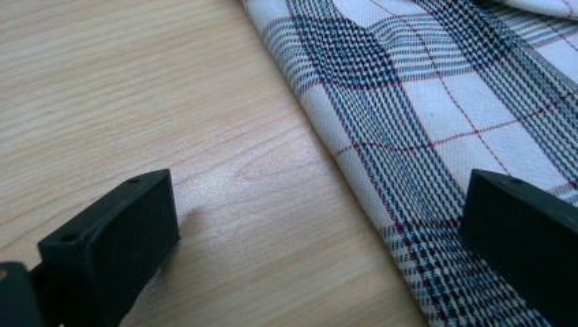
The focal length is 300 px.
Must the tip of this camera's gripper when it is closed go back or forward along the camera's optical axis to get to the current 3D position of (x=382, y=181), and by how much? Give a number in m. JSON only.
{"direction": "back", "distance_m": 0.018}

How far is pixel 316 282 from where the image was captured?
91 mm

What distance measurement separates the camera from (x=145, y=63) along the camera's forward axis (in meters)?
0.130

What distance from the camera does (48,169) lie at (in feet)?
0.350

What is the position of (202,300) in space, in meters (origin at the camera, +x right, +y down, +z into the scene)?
(-0.026, 0.041, 0.088)

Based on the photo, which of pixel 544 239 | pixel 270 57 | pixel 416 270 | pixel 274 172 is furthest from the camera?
pixel 270 57

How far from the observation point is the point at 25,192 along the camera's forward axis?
0.337 ft

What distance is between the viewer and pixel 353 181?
0.323 ft

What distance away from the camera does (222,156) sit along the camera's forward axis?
0.361ft

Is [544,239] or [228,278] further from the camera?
[228,278]

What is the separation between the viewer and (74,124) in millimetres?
115

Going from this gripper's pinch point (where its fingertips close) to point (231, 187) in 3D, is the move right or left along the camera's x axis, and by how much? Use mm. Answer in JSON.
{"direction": "left", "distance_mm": 30}

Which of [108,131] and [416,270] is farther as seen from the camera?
[108,131]

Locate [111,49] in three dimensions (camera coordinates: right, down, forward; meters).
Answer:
(-0.081, -0.052, 0.133)

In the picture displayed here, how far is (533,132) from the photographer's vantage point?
111mm

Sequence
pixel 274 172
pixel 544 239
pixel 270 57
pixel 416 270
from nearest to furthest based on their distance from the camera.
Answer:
pixel 544 239 < pixel 416 270 < pixel 274 172 < pixel 270 57

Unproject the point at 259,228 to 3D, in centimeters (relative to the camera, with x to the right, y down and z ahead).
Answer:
(-1.0, 2.1, 9.8)

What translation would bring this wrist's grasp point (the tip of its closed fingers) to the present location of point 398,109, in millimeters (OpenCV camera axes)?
(33, -28, 0)

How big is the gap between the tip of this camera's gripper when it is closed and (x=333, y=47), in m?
0.059

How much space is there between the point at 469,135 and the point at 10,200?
0.166 metres

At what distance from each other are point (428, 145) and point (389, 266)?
0.153 feet

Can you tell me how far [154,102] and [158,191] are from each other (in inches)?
2.32

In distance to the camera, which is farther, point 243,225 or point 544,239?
point 243,225

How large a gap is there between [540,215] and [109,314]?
0.299ft

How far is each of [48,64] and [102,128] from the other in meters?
0.047

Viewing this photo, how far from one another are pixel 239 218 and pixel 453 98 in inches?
3.75

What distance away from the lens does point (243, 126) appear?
11.6 cm
